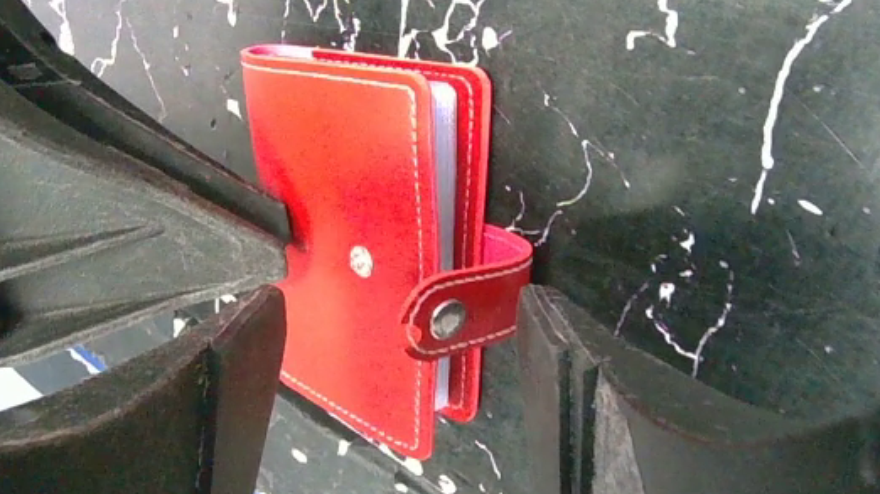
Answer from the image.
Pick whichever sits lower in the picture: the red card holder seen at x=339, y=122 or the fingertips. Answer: the fingertips
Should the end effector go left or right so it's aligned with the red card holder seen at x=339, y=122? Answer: left
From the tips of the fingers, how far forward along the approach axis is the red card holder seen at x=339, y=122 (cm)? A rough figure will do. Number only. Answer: 4
